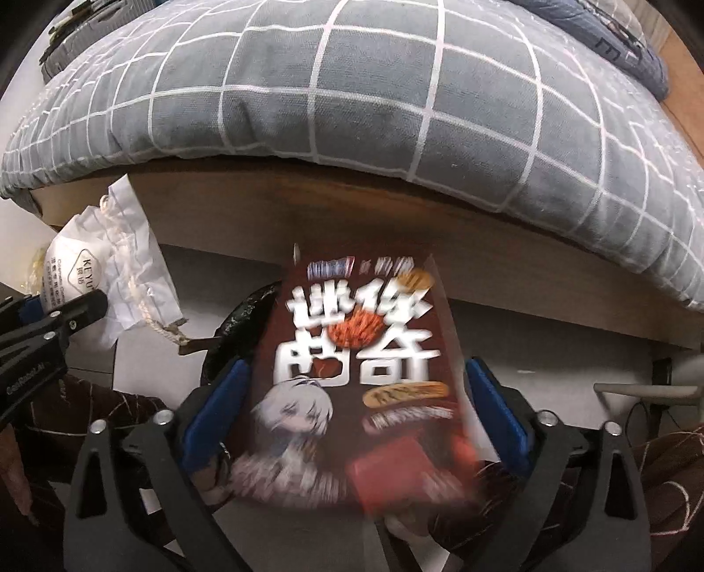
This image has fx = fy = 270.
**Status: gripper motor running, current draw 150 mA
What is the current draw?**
150 mA

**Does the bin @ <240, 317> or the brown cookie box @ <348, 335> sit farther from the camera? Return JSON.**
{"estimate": "bin"}

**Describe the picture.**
A gripper holds a dark brown snack package with white Chinese lettering and a cartoon character in front of a bed with grey checked bedding.

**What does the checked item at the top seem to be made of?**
Fabric

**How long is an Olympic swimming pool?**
An Olympic swimming pool is 50 metres long.

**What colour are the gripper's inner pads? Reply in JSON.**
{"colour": "blue"}

